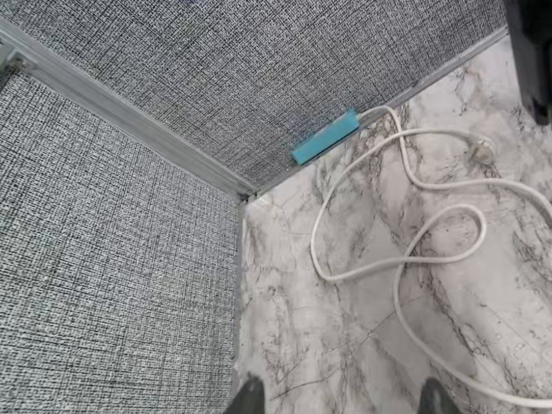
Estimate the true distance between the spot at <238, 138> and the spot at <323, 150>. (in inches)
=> 7.2 inches
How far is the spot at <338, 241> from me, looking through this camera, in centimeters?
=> 55.8 centimeters
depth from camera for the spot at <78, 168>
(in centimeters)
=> 60.4 centimeters
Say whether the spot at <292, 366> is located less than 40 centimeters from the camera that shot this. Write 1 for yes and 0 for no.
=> 0
